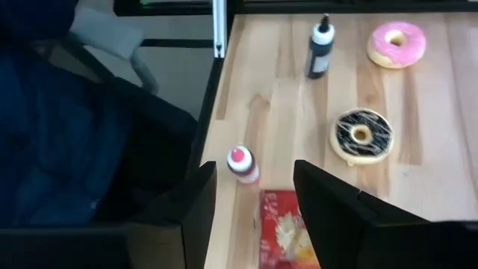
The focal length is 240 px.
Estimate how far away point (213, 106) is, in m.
0.420
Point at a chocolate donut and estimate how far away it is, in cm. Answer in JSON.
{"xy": [362, 131], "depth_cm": 33.8}
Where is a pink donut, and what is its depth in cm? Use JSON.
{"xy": [397, 41], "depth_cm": 38.3}
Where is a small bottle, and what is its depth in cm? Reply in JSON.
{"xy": [243, 167], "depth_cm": 27.9}
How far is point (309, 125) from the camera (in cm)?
37.8
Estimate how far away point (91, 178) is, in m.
0.583
